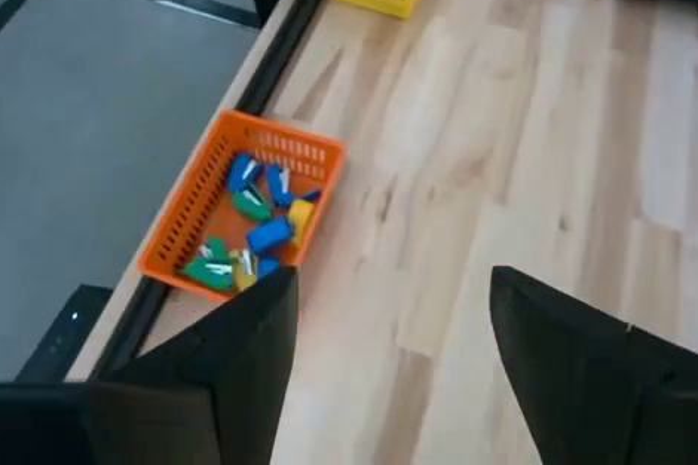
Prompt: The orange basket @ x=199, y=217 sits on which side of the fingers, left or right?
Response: left

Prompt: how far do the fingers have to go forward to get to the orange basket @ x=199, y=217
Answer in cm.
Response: 28.2

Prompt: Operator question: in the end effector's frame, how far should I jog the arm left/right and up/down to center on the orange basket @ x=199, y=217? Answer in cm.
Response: 14.2 left, then 9.6 down

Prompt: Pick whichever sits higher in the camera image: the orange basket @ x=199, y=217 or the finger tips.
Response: the orange basket @ x=199, y=217

